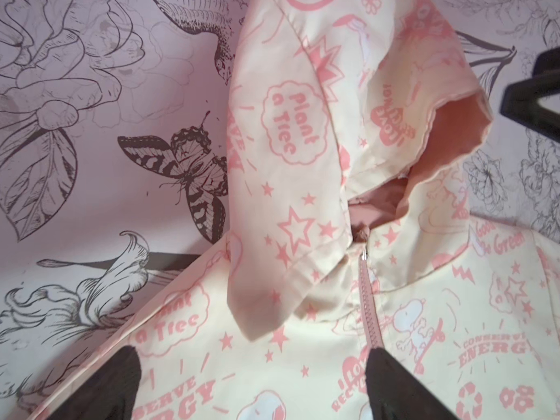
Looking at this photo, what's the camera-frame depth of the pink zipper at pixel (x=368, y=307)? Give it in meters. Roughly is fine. About 0.22 meters
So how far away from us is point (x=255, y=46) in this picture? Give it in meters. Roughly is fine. About 0.15 meters
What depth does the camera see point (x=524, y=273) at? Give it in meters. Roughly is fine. About 0.30 meters
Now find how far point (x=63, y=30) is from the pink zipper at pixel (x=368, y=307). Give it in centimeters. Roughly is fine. About 29 centimeters
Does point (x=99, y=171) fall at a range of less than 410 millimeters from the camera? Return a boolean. True
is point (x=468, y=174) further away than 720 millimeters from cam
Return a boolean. False
